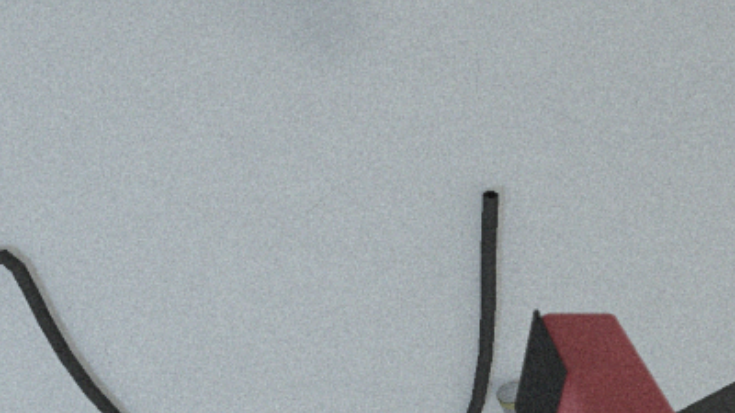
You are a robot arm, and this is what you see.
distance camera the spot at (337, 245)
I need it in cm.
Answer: 24.3 cm.
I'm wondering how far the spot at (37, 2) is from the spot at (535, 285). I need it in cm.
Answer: 18.0 cm.
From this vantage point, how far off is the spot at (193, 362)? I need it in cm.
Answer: 26.1 cm.
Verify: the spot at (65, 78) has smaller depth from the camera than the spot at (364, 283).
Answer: Yes.
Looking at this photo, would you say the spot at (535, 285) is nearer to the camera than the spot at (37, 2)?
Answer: No.
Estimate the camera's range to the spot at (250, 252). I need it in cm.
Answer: 24.2 cm.
